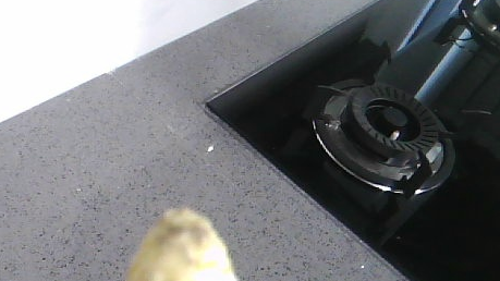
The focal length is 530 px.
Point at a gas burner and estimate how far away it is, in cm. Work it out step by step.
Position in the image: (375, 130)
Endpoints: (321, 108), (451, 167)
Apparent size = √((451 − 321)² + (167 − 108)²) = 143 px
Actual size ≈ 16.4 cm
Depth = focal length × actual size ÷ apparent size = 530 × 16.4 ÷ 143 = 60.8 cm
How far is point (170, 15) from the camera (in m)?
0.65
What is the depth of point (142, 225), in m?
0.52
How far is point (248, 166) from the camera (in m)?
0.58
